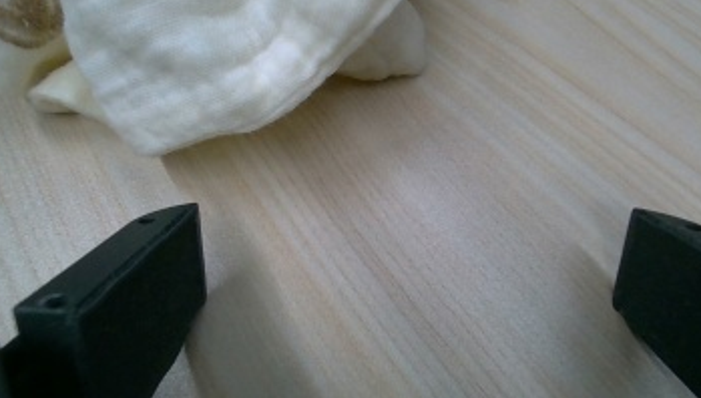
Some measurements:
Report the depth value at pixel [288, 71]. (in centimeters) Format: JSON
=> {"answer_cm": 8.8}
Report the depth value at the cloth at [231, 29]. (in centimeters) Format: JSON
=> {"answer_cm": 8.7}
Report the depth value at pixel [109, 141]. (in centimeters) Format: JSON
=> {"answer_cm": 11.9}
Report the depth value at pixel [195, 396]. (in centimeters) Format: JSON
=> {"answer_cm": 9.1}
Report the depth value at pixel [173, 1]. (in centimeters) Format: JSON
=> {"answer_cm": 8.5}
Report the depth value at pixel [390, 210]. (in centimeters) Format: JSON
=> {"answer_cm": 10.8}
